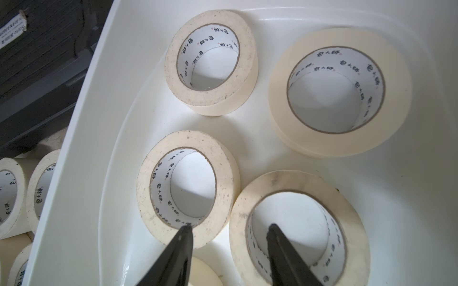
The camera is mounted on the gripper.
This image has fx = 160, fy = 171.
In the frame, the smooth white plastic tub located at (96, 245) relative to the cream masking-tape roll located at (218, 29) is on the left.
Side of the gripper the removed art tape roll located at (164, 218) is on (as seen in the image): left
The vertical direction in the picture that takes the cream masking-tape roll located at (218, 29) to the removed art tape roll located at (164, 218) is down.
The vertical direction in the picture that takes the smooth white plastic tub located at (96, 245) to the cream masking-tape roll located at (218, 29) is up.
